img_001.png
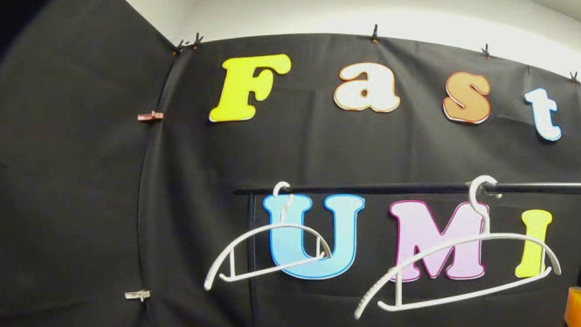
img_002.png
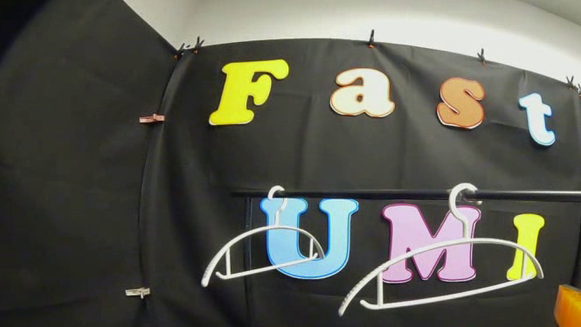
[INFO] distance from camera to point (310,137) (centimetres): 97.7
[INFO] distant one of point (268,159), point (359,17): point (359,17)
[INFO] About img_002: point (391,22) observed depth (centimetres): 112.2
